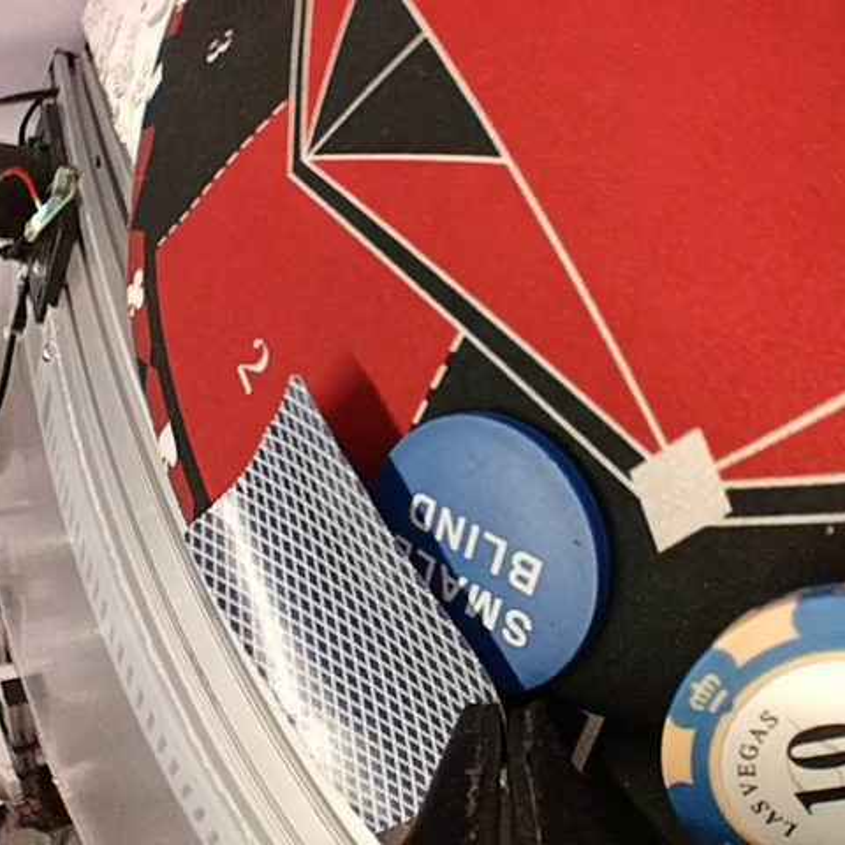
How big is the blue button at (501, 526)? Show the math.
Physical size ≈ 4.4 cm
Endpoints: (429, 423), (584, 643)
Apparent size = √((584 - 429)² + (643 - 423)²) = 269 px
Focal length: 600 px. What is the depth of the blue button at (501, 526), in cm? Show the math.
Distance from the camera = focal length · physical size / apparent size = 600 · 4.4 / 269 = 9.8 cm
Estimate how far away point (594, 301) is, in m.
0.09
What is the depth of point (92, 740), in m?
0.27
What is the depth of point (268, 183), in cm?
13.5
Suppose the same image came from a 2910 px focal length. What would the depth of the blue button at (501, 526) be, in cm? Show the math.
Distance from the camera = focal length · physical size / apparent size = 2910 · 4.4 / 269 = 47.6 cm
